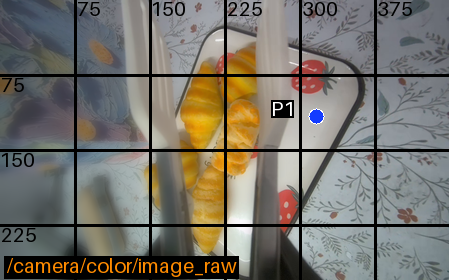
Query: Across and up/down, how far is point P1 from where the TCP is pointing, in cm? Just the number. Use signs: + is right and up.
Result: 14.2, 0.7
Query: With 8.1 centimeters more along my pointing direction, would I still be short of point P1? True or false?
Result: True.
